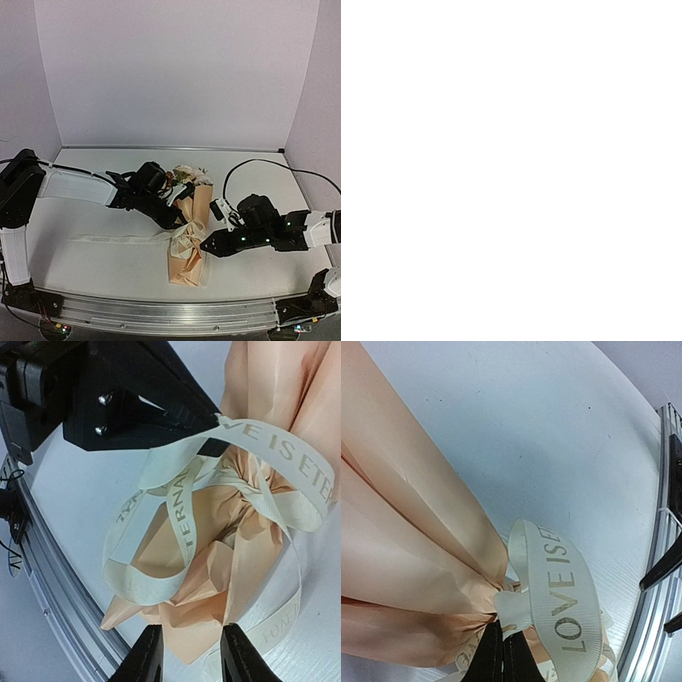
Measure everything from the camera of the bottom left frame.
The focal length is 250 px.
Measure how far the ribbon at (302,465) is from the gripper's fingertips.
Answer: 8.8 centimetres.
